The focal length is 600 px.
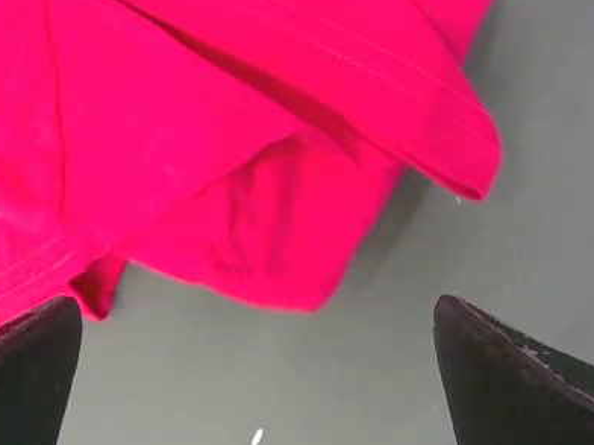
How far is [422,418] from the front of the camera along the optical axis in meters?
0.229

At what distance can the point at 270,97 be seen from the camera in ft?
0.597

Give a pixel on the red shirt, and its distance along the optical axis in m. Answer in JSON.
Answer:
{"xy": [211, 90], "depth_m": 0.183}

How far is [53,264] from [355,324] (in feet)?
0.370

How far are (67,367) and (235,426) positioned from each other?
0.119 m

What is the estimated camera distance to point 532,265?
0.212 m

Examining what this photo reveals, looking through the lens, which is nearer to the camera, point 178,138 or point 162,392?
point 178,138

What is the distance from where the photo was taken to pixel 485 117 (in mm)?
185

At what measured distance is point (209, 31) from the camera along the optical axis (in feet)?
0.606

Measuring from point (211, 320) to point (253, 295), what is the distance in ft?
0.150

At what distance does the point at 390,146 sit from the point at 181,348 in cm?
11.8

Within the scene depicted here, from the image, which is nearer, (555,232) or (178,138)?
(178,138)

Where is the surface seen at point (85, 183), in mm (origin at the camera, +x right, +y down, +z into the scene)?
(-74, -13, 204)

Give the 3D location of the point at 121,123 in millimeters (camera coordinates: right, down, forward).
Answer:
(-58, -33, 196)

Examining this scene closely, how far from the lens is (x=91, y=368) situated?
0.242 m

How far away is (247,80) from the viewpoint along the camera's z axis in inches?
7.25

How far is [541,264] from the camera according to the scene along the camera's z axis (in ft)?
0.695

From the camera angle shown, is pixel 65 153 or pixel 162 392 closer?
pixel 65 153
